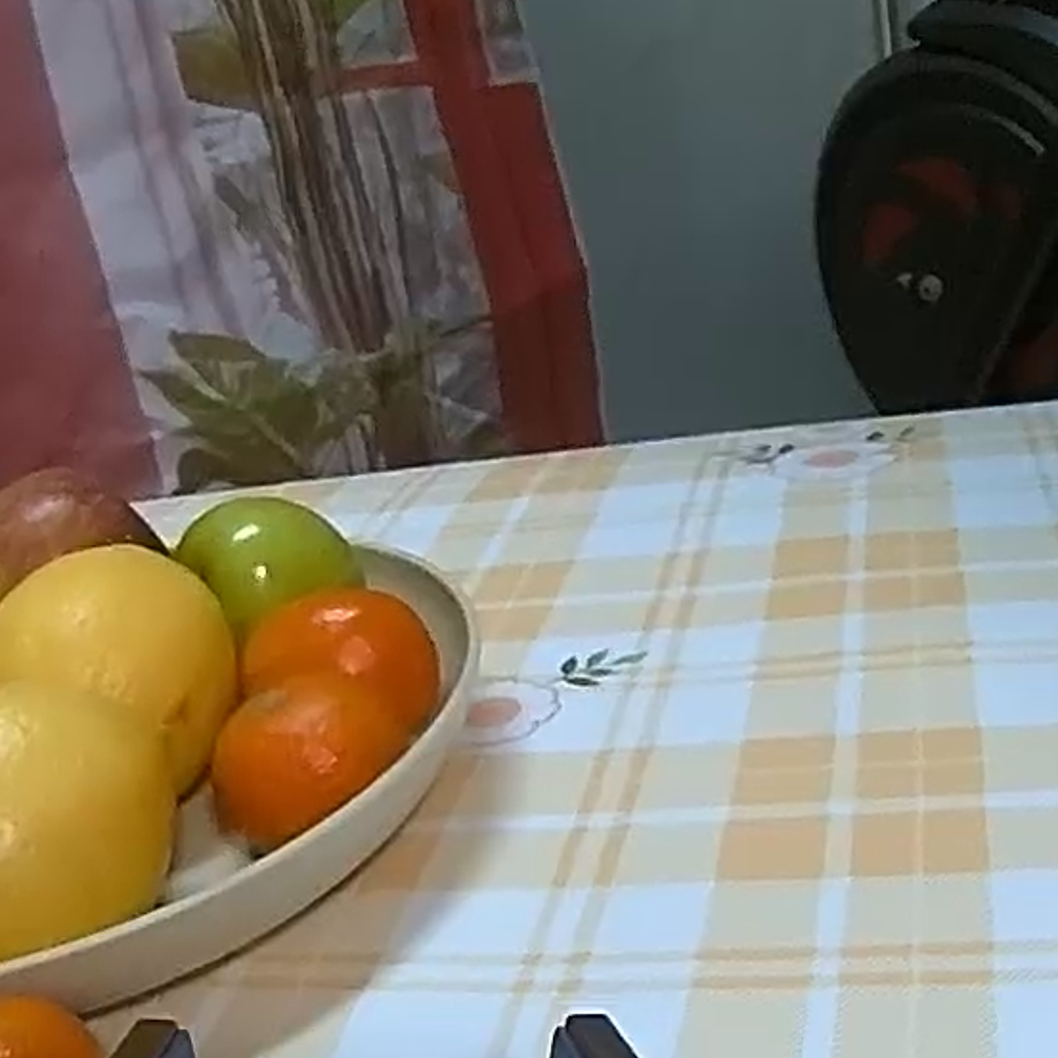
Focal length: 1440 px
Which object is physically narrower, the large round yellow citrus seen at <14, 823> or the tangerine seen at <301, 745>? The tangerine
Relative position in the image: is the large round yellow citrus right or left of the green fruit seen at <259, 555>? Left
can you tell me if the tangerine is down or up from the beige plate seen at <238, 917> in the picture? Up
